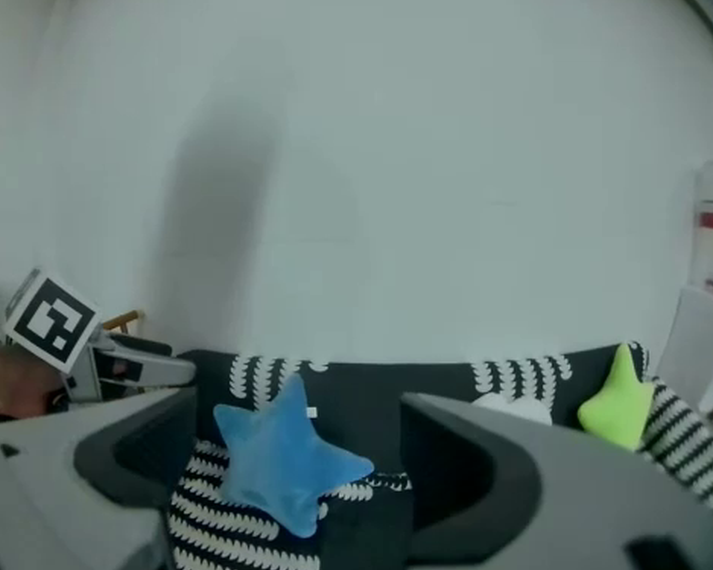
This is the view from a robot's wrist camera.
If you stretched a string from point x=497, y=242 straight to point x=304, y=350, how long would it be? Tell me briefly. Roughly 50.4cm in a straight line.
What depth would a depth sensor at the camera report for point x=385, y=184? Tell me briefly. I'd say 45.8cm.
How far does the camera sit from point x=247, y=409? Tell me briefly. The depth is 48.8cm.
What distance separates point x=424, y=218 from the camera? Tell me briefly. 47.6cm or so.
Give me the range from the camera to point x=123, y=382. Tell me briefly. 14.3cm, roughly.
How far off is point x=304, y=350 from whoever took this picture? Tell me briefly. The depth is 54.1cm.
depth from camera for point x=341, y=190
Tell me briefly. About 45.8cm from the camera.
